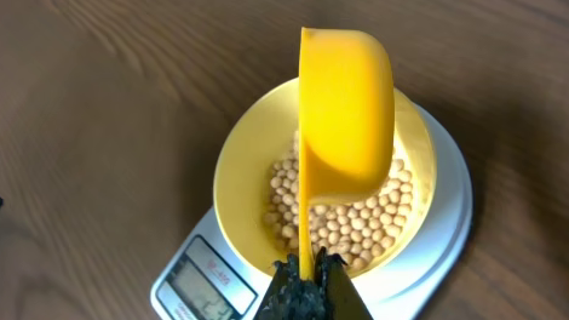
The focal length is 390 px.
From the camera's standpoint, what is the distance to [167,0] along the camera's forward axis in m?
0.46

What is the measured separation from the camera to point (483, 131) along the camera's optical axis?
261 mm

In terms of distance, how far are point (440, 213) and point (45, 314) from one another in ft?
1.07

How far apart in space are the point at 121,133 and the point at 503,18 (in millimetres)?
352

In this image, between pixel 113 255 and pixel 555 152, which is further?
pixel 113 255

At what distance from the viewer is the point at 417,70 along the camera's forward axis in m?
0.30

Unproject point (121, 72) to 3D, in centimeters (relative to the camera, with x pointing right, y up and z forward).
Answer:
(-17.8, 9.6, 43.3)

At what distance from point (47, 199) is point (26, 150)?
0.273ft

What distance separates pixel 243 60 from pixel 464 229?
0.812 feet

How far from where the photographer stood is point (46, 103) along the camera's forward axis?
18.15 inches

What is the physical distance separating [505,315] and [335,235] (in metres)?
0.10

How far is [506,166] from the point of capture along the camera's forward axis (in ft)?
0.81

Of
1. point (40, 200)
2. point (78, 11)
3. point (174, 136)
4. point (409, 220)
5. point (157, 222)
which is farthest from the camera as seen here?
point (78, 11)

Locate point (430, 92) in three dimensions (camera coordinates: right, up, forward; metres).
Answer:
(0.108, 0.050, 0.287)

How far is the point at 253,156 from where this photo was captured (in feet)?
0.79

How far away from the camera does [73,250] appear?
1.160 ft

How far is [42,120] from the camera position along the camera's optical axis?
1.475 feet

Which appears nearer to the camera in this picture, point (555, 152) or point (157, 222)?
point (555, 152)

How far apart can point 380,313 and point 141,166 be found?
0.25 meters

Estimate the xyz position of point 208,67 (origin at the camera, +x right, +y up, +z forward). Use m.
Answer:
(-0.074, 0.091, 0.386)

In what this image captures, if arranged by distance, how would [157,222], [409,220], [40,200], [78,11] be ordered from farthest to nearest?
[78,11], [40,200], [157,222], [409,220]

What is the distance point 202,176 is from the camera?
0.33 meters

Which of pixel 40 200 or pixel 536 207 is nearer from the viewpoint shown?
pixel 536 207
